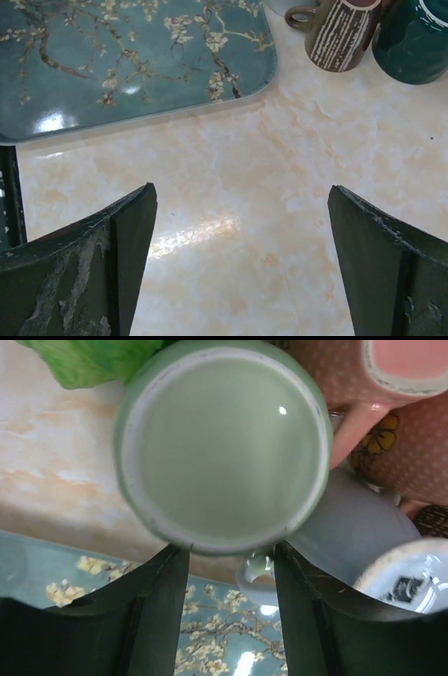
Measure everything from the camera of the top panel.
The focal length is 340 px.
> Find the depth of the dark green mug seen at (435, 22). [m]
roughly 0.299 metres
